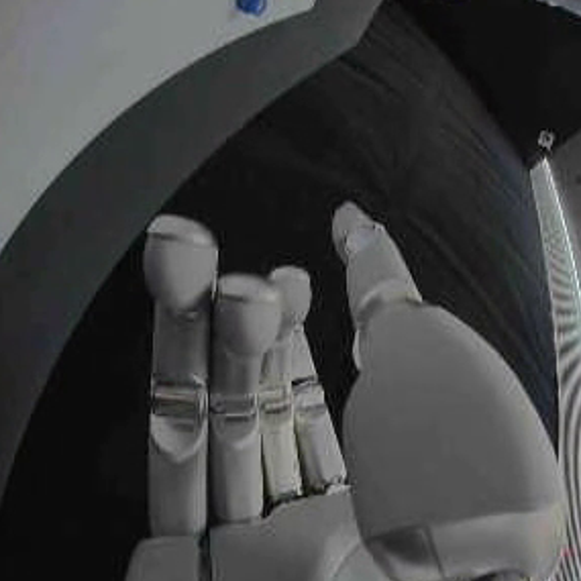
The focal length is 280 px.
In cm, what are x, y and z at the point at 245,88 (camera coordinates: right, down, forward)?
(-6.6, -21.1, 33.3)

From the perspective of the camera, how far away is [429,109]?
145.0 centimetres

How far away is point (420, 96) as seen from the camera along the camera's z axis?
57.84 inches

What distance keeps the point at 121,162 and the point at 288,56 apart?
29.0 cm

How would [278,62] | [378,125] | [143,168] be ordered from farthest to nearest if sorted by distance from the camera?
[378,125], [278,62], [143,168]

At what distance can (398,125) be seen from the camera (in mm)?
1225

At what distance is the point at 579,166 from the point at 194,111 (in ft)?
9.63

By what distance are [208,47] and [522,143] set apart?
3.20m

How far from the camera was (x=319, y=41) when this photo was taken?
0.43 metres

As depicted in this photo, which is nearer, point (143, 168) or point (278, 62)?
point (143, 168)

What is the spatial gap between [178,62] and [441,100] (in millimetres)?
2024

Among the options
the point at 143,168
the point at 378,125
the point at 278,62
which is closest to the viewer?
the point at 143,168

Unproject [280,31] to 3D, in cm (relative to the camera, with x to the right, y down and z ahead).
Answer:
(-2.5, -26.2, 30.0)

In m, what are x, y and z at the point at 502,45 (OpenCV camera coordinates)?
(1.725, -1.844, 1.621)

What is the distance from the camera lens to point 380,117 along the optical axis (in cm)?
118.2

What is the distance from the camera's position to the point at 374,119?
1.16 metres

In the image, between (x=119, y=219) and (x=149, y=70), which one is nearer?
(x=149, y=70)

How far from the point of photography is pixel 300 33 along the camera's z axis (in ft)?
1.15

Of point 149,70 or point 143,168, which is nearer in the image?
point 149,70

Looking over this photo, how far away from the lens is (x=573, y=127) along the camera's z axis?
5.082ft

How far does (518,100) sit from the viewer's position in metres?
1.83

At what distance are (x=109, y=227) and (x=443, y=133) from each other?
5.756ft

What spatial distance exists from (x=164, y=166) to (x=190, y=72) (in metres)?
0.09
